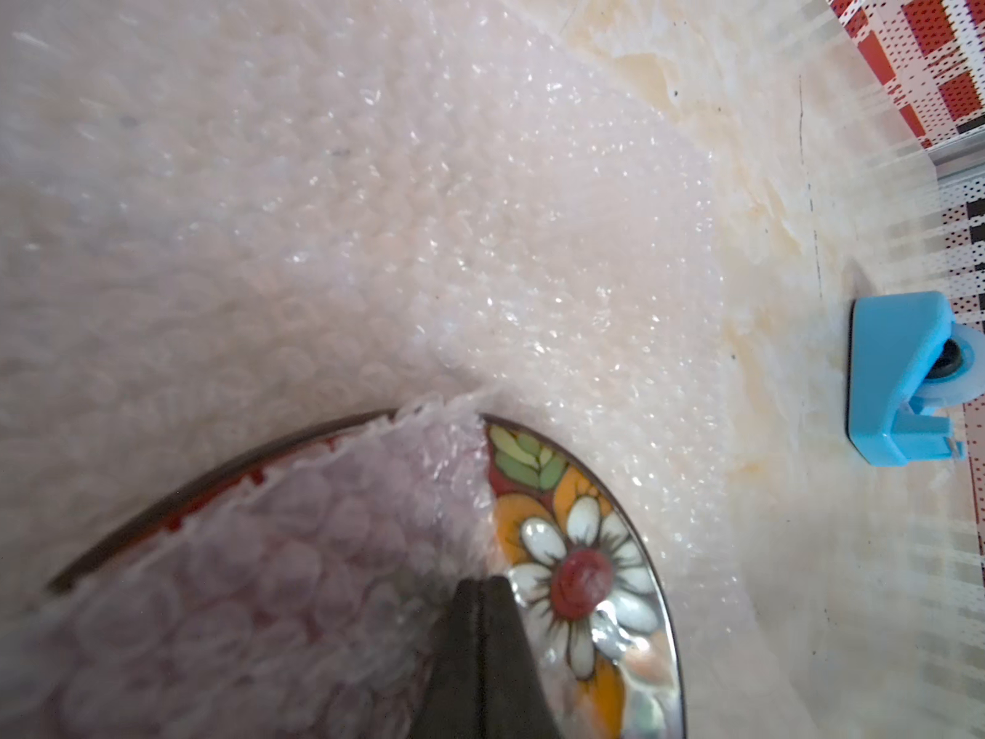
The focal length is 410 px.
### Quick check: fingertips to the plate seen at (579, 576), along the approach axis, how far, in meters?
0.013 m

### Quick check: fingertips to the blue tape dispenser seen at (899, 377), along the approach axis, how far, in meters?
0.153 m

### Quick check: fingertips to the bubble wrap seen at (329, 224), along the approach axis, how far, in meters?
0.037 m

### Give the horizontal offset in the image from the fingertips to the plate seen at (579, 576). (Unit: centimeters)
right: 2.8 cm

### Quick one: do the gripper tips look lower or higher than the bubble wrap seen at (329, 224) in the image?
lower

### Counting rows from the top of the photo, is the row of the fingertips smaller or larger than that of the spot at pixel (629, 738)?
smaller

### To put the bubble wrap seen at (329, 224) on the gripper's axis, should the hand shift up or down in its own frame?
up

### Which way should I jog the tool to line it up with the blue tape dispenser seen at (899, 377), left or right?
right

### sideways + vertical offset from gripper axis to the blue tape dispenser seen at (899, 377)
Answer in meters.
right: 0.252 m, down: 0.029 m

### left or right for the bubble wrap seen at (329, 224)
left

